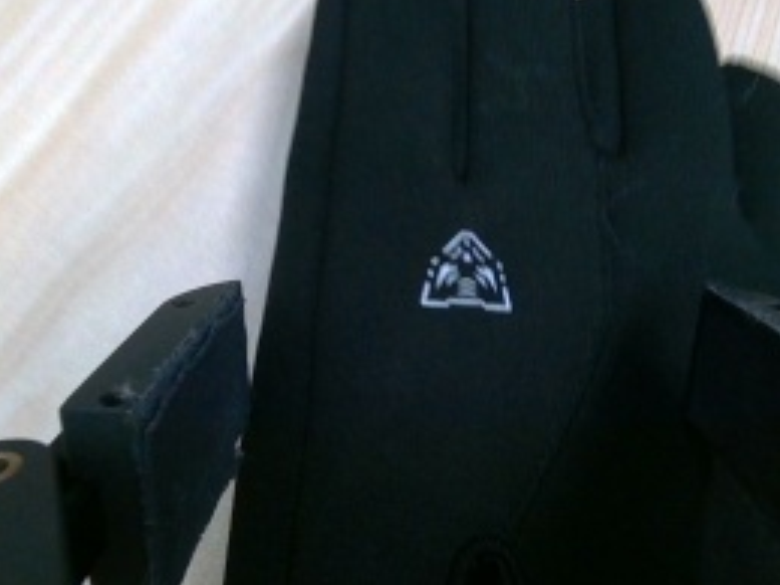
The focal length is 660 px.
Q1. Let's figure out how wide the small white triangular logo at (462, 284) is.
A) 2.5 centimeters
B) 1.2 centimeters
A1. B

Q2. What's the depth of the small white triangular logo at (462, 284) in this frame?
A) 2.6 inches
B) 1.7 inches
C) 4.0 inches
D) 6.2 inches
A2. C

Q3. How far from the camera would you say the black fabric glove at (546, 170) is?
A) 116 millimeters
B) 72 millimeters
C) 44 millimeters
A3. A

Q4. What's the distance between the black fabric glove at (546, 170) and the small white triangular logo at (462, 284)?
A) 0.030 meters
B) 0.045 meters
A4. A

